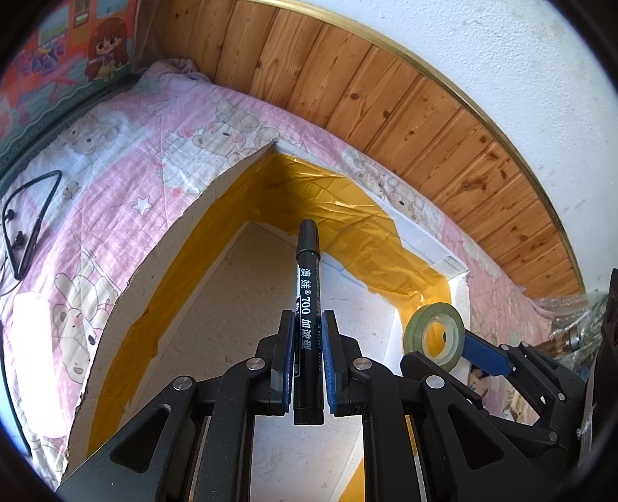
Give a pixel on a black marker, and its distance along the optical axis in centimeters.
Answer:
(308, 293), 12.3 centimeters

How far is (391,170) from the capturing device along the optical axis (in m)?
0.43

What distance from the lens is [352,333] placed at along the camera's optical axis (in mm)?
249

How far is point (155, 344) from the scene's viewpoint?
14.7 centimetres

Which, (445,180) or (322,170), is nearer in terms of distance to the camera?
(322,170)

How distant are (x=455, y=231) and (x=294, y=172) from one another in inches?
15.76

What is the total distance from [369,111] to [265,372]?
0.43 metres

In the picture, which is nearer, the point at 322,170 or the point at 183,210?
the point at 322,170

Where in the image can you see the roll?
(434, 336)

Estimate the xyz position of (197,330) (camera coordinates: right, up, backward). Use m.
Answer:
(-0.099, -0.068, -0.195)

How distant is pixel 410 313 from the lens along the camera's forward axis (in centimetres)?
25.3

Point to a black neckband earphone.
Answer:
(31,243)

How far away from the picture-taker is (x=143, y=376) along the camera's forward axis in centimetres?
14.3

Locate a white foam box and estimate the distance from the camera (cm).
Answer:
(218, 188), 14.3 cm

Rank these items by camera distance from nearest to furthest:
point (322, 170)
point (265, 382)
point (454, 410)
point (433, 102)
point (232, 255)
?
point (454, 410) → point (265, 382) → point (322, 170) → point (232, 255) → point (433, 102)

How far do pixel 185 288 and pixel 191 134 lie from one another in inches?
9.90

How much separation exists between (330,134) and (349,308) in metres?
0.32

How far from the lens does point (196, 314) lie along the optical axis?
0.658 feet

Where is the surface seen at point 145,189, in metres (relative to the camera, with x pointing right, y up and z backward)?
(-0.193, 0.081, -0.233)

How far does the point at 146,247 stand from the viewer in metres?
0.21

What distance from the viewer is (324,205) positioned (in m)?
0.21
